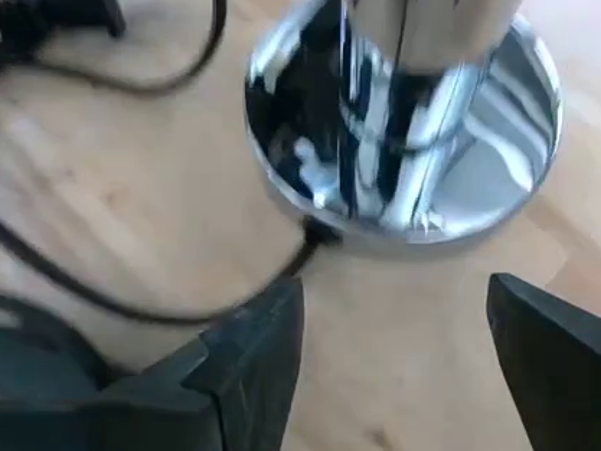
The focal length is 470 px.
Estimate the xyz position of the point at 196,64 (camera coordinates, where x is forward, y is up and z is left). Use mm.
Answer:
(172, 58, 36)

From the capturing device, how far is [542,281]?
0.429 feet

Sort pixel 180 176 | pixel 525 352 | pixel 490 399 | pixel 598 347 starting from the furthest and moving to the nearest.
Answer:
pixel 180 176, pixel 490 399, pixel 525 352, pixel 598 347

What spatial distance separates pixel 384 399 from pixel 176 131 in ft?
0.35

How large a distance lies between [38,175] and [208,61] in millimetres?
67

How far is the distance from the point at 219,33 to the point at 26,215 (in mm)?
90

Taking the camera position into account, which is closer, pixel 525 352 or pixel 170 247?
pixel 525 352

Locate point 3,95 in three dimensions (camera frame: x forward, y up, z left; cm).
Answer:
(17.3, 4.5, 10.1)

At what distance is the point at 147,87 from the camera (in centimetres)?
17.0

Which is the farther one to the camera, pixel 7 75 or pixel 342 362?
pixel 7 75

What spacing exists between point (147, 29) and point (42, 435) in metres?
0.17

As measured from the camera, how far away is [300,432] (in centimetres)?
12.3

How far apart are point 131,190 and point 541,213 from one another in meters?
0.13

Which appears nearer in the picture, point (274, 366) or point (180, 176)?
point (274, 366)

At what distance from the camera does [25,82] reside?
17.4 cm

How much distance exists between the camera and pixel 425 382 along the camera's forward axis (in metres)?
0.12

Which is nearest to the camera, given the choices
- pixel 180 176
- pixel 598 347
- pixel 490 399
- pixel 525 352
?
pixel 598 347

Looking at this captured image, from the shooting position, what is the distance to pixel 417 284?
13.5cm

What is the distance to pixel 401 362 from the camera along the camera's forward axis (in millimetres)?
127

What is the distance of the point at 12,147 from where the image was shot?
6.49 inches

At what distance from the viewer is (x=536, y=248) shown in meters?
0.14

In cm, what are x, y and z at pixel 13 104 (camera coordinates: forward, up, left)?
(17.1, 4.1, 9.7)

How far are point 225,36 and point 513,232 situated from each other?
124 millimetres
